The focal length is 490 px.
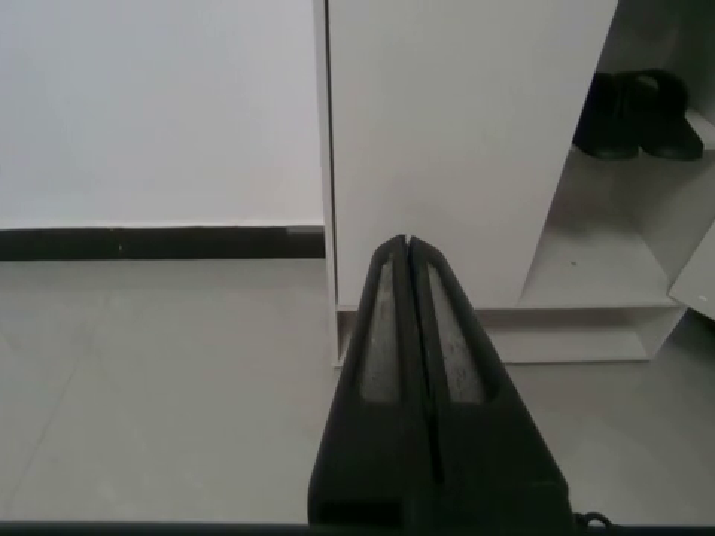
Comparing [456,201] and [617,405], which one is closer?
[456,201]

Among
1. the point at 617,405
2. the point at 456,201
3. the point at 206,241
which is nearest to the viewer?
the point at 456,201

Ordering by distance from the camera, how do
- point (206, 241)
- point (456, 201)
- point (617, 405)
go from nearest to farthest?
point (456, 201)
point (617, 405)
point (206, 241)

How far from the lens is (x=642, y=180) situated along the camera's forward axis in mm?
712

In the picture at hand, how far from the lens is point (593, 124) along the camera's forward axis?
0.53 meters

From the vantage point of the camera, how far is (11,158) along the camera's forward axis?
738 millimetres

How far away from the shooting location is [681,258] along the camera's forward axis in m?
0.63

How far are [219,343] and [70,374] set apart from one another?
0.21 meters

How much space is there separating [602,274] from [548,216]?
12.9 cm

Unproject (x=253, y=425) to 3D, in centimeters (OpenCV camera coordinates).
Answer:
(-13.5, 20.7, 64.4)

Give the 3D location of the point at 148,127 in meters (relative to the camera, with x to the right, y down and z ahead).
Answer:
(-0.300, -0.202, 0.711)

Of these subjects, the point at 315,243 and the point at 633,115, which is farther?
the point at 315,243

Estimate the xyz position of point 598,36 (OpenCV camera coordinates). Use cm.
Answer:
(19.4, -18.7, 39.0)

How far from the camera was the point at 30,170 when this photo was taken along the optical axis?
0.75 m

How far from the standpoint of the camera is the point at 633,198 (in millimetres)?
736

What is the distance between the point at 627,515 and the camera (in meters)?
0.56

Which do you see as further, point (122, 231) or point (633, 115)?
point (122, 231)

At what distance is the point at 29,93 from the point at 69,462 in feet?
1.62

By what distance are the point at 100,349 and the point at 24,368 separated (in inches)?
4.11

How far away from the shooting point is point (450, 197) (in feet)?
1.61

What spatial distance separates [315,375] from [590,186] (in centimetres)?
52.9

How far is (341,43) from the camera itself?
388 mm

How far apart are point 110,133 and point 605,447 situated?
31.83 inches
